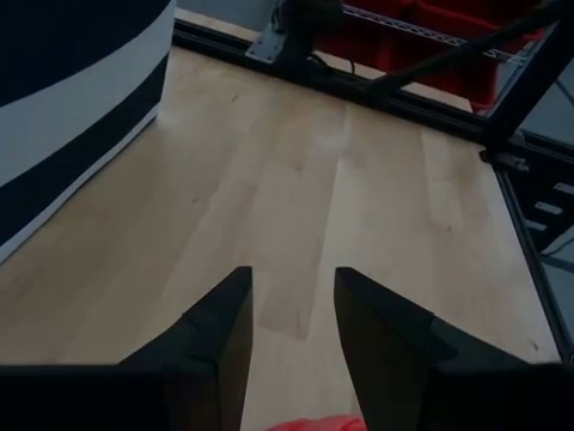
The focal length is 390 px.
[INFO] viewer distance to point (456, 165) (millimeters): 615
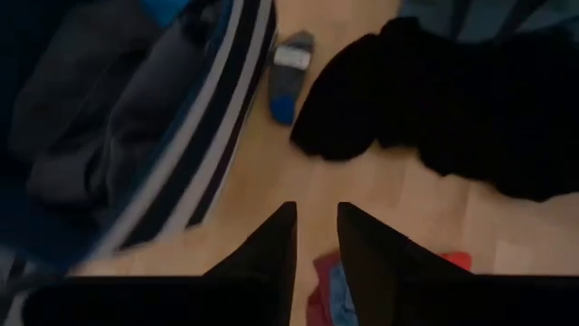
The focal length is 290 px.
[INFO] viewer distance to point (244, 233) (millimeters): 429
